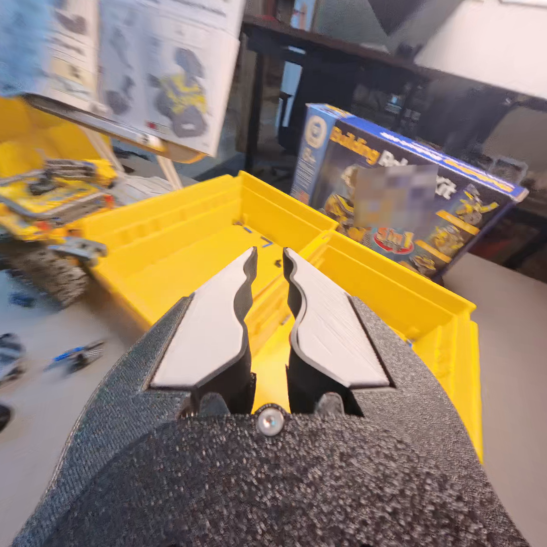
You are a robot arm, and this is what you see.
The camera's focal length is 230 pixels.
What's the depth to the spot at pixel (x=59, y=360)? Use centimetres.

Estimated at 25.4 centimetres.

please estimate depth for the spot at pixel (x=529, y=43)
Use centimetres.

I'd estimate 24.3 centimetres.

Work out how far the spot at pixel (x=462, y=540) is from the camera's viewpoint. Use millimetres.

37 millimetres or so.

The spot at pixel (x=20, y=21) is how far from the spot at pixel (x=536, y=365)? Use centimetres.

Best guess: 81.3 centimetres.

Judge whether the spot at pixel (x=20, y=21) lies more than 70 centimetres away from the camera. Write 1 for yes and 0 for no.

0

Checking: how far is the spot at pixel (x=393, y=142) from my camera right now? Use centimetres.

It's 30.9 centimetres away.

